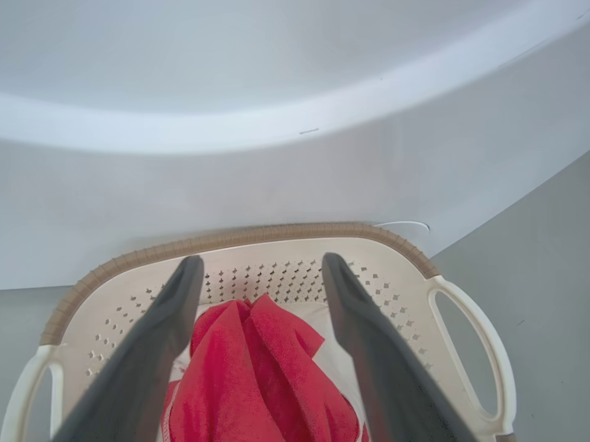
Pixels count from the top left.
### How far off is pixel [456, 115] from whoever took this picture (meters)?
About 0.163 meters.

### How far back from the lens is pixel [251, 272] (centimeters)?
About 27.1 centimeters.

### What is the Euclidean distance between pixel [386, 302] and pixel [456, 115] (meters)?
About 0.157 meters.

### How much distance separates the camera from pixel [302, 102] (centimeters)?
About 15.0 centimeters.

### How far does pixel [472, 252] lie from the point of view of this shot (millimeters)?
About 463 millimeters.

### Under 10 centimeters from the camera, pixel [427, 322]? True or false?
False.

